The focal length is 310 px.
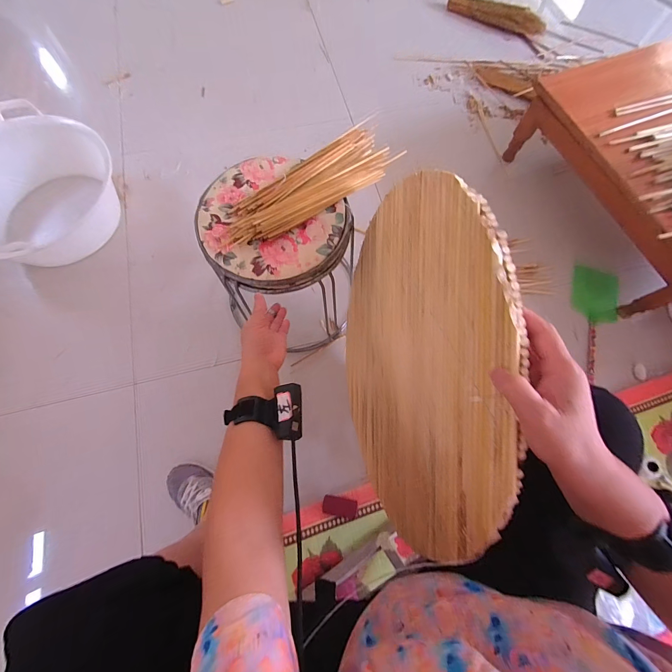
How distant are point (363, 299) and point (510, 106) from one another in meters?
1.01

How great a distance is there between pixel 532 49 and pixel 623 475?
1.65 meters

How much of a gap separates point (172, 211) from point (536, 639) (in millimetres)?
1182

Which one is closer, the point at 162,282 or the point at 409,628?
the point at 409,628

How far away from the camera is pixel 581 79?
2.838 ft

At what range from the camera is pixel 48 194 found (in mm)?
980

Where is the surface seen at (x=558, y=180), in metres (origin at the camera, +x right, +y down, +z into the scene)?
(0.726, -0.509, 1.007)

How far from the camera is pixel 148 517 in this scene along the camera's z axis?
0.72 meters

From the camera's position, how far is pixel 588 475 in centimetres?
24.1

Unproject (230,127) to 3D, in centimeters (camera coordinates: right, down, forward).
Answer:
(-36.8, -72.8, 108.0)

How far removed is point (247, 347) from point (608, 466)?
1.388 feet

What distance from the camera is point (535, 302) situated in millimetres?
921

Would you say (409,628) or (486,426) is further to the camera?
(409,628)

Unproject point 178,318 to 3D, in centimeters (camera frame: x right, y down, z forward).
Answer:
(-45.0, -4.9, 88.3)

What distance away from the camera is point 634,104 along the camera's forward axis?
0.80 metres

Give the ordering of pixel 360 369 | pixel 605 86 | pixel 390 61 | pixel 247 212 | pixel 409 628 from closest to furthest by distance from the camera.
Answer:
pixel 409 628 → pixel 247 212 → pixel 360 369 → pixel 605 86 → pixel 390 61

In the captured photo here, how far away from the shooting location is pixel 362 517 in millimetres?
702

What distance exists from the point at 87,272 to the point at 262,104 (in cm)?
83.4

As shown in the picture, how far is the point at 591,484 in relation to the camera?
0.24 meters

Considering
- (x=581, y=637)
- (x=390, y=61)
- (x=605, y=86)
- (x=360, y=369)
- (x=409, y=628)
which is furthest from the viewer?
(x=390, y=61)

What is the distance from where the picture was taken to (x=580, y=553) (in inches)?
11.01

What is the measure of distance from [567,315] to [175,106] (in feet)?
4.80

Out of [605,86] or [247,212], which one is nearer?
[247,212]
